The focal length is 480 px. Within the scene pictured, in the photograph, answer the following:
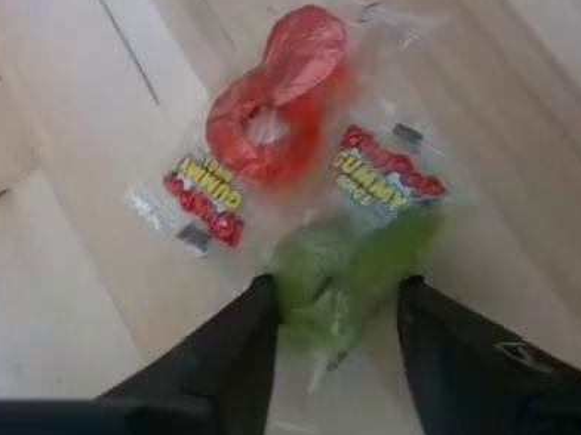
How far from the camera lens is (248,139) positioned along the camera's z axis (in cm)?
10.8

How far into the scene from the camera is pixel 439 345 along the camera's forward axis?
0.08 metres

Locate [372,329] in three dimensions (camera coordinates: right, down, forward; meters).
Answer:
(0.018, 0.025, 0.107)

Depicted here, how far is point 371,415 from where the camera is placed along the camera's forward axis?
0.354ft

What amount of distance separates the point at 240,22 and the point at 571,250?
0.316ft

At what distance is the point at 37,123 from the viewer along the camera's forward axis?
0.399 ft

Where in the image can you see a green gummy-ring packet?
(334,278)

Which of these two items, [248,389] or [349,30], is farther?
[349,30]

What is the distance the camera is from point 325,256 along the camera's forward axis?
10.1 centimetres

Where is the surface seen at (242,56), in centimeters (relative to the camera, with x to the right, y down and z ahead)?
(-1.2, -4.0, 12.0)

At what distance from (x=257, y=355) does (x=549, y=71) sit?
95 mm

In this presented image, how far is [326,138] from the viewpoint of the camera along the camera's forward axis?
0.371ft

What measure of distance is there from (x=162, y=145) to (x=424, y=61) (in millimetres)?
67

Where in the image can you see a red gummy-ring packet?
(277, 93)

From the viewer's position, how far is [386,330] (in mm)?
107

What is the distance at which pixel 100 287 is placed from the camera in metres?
0.12

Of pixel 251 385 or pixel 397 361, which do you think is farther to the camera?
pixel 397 361

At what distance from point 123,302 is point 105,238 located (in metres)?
0.02
